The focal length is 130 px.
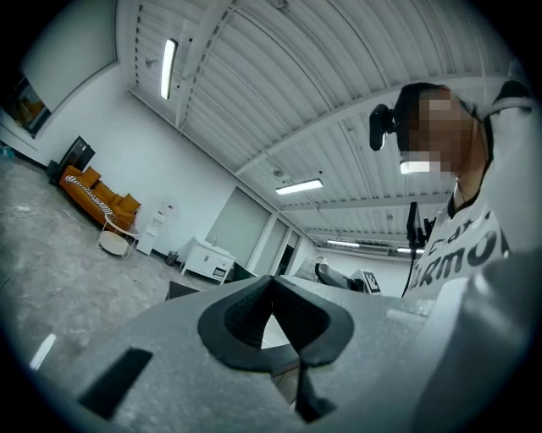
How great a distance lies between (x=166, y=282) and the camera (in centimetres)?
154.4

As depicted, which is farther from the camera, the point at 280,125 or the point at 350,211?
the point at 350,211

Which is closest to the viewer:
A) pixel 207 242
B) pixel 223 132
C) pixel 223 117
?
pixel 223 117

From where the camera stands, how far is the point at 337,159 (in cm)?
196.7

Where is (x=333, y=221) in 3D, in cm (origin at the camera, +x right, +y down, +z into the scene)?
(197.7, 24.1, 387.1)

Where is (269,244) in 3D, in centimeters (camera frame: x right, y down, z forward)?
(-6.5, 112.0, 450.4)

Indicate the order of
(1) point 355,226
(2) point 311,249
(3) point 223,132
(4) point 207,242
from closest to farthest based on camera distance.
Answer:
(3) point 223,132, (4) point 207,242, (1) point 355,226, (2) point 311,249

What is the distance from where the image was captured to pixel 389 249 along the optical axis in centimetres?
349.7

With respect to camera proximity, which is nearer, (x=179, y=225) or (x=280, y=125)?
(x=280, y=125)

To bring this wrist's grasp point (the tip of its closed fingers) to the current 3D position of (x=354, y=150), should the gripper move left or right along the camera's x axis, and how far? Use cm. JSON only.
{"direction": "right", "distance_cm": 126.1}

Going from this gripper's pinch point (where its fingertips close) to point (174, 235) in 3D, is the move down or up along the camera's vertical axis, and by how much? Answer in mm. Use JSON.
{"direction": "down", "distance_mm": 455}

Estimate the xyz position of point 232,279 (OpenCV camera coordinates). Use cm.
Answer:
(-105.0, 177.8, 314.6)

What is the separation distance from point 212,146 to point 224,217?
6.390 ft

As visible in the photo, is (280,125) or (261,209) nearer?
(280,125)

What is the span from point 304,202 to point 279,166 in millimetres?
1518

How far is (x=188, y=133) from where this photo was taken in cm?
256.4

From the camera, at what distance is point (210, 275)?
8.482ft

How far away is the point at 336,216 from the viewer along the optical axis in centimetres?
352.6

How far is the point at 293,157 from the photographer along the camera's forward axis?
7.770 feet

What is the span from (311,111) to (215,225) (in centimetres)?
323.2

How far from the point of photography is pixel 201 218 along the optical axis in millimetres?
2979

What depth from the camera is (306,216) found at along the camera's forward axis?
428.4 cm

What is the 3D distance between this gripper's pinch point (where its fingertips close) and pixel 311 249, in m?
6.270

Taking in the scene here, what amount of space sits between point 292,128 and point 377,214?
2.790 meters

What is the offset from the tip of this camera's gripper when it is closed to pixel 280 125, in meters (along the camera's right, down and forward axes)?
(0.141, -1.488, 1.730)

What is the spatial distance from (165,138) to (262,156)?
2.555 meters

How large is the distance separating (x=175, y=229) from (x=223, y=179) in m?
1.800
